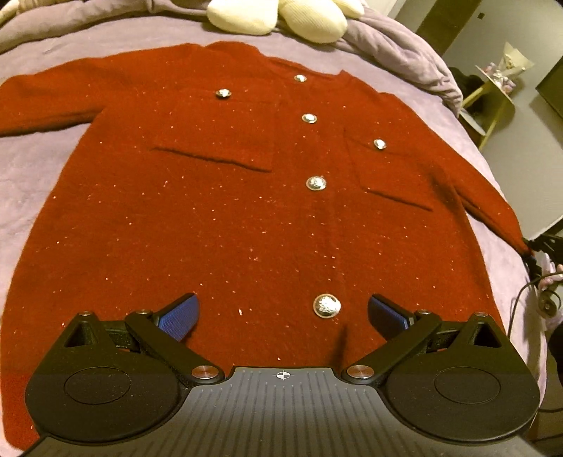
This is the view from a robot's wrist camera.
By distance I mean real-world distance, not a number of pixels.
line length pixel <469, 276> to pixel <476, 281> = 0.015 m
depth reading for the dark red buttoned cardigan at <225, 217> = 0.191 m
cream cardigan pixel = Cream cardigan not found
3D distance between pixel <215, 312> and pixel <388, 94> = 0.470 m
